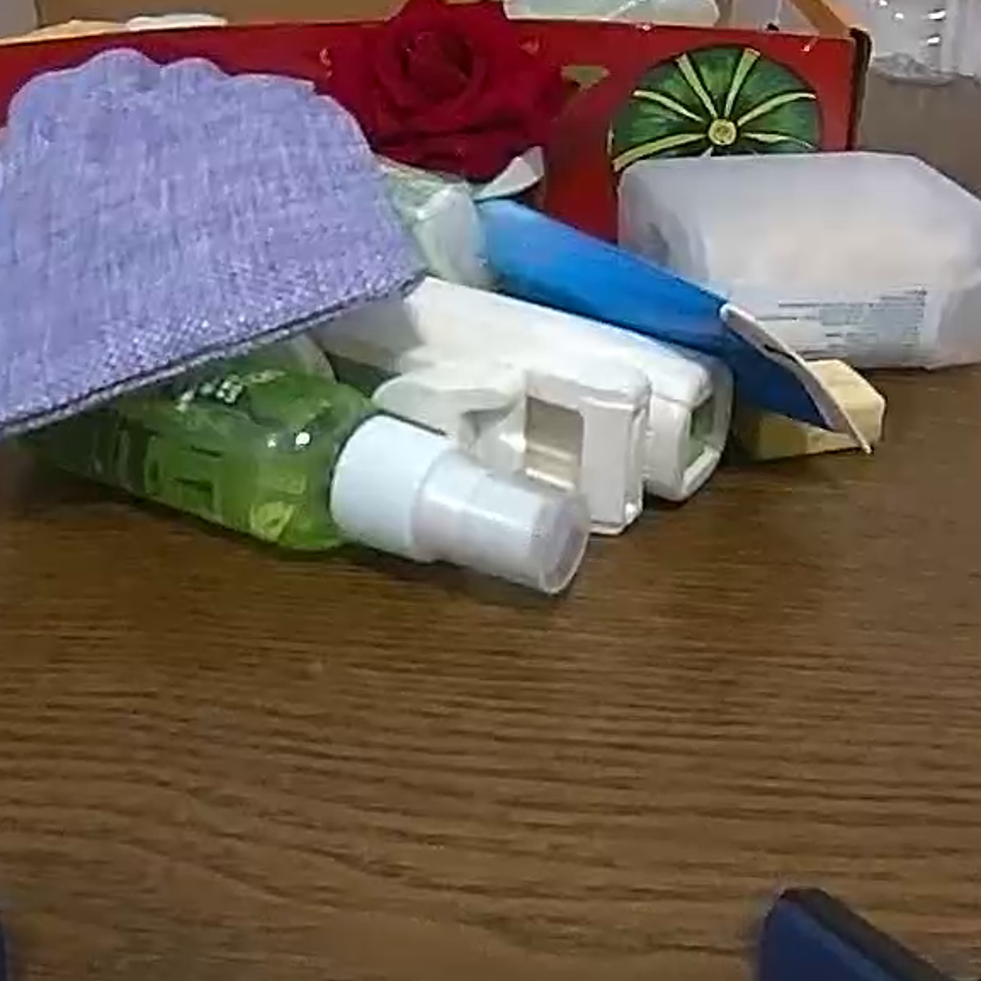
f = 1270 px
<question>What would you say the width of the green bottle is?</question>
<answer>31 millimeters</answer>
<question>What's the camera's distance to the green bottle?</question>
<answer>218 millimeters</answer>
